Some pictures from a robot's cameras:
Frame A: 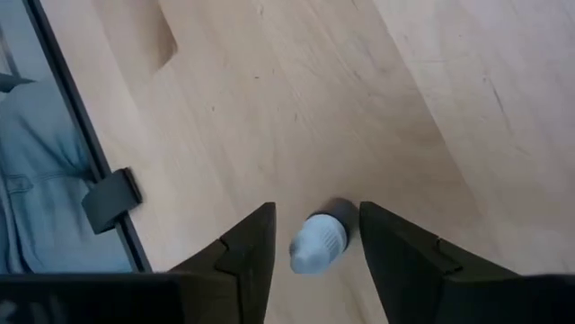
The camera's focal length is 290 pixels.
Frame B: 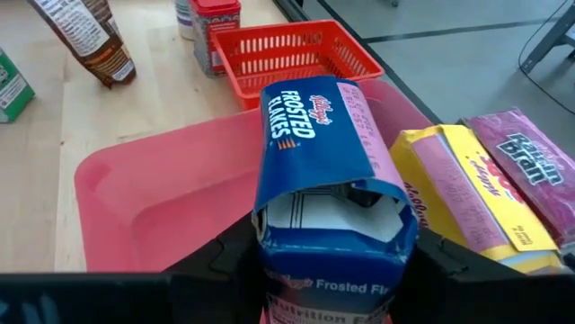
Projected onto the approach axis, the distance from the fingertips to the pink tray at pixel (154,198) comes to 5 inches.
